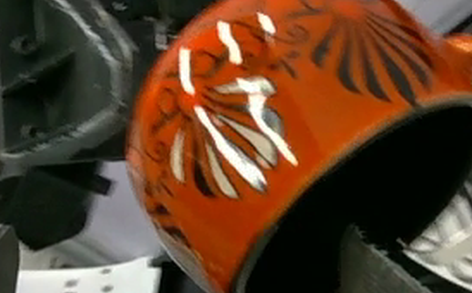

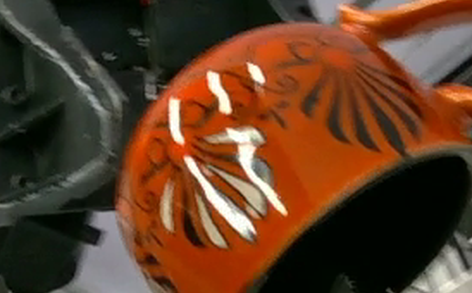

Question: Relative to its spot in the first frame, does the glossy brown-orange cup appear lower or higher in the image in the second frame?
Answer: lower

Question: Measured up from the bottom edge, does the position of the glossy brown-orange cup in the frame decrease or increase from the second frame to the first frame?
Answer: increase

